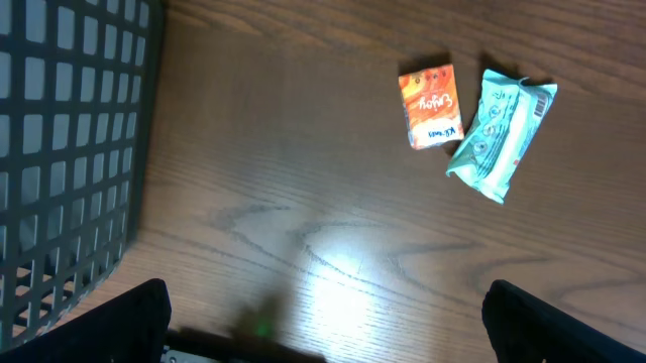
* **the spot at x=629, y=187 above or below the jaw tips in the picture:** Above.
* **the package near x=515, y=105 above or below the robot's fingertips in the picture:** Above.
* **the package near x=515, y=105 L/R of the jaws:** Right.
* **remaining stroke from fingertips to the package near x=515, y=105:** 0.251 meters.
